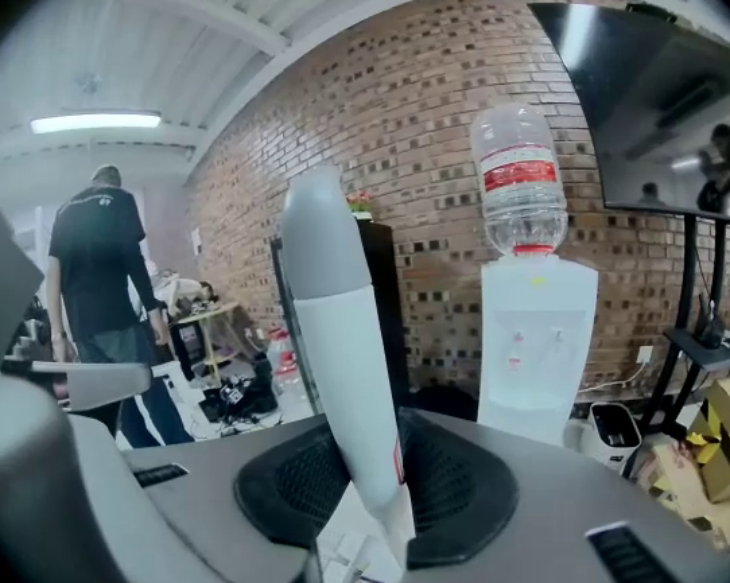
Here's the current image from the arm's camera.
Q1. Let me know the depth of point column 474, row 407.
A1. Roughly 911 mm.

Q2. How far does the camera sit from point column 395, row 197?
A2. Maybe 969 mm.

Q3. Find the distance between point column 209, row 193 and the camera.
A3. Somewhere near 1885 mm.

Q4. Find the distance between point column 322, row 144 and the camera.
A4. 1098 mm or so.

Q5. What's the camera depth reading for point column 346, row 175?
A5. Roughly 1069 mm from the viewpoint.

Q6. Give me the depth of point column 554, row 203.
A6. It's 395 mm away.

Q7. From the camera, how far is point column 201, row 249?
A7. The camera is 2230 mm from point column 201, row 249.

